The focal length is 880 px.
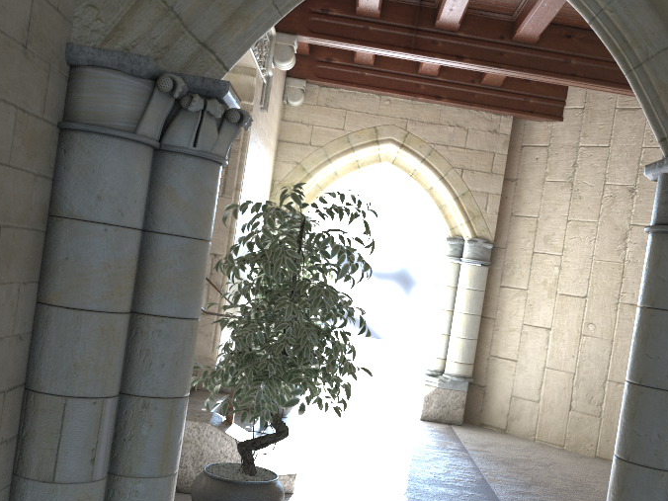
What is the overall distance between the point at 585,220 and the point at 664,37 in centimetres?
538

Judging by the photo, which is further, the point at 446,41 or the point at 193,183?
the point at 446,41

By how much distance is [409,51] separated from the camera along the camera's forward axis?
21.6ft

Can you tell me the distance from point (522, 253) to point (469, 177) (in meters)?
0.87

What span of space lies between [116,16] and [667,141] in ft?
5.24

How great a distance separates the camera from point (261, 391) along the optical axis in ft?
11.7

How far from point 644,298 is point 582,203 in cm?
539

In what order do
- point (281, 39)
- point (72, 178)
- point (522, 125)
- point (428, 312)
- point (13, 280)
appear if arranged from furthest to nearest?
point (428, 312), point (522, 125), point (281, 39), point (72, 178), point (13, 280)

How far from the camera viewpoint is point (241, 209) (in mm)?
3771

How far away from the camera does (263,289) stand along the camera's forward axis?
373cm

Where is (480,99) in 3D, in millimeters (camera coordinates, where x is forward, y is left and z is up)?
(8053, -1346, 1381)

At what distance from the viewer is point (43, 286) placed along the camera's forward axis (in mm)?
2357

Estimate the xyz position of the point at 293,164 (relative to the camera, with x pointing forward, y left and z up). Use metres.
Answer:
(8.20, 0.36, 0.79)

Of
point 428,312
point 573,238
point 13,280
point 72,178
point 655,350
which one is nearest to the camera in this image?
point 13,280

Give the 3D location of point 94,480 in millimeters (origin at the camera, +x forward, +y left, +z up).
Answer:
(2386, 650, -626)

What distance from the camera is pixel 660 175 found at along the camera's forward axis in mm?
2617

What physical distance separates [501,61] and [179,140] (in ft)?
14.9

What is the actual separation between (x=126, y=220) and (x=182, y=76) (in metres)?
0.44

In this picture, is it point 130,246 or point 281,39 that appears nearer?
point 130,246

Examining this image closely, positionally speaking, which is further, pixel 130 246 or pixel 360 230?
pixel 360 230

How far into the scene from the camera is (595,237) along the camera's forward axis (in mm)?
7637

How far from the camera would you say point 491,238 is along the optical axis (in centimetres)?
815

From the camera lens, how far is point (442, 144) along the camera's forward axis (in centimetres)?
818
